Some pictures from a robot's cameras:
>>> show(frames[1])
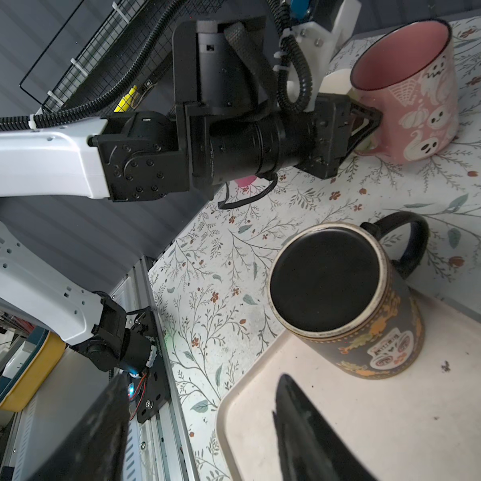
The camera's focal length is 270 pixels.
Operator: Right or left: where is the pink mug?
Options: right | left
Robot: right
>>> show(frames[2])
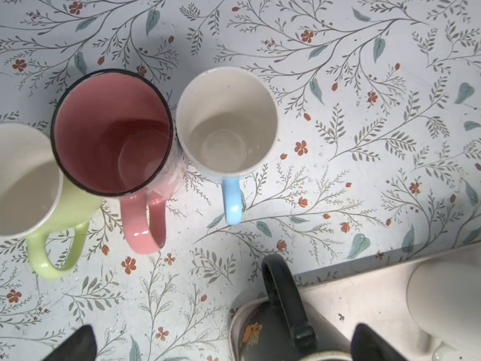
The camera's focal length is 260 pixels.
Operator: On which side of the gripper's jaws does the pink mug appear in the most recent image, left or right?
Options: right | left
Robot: left
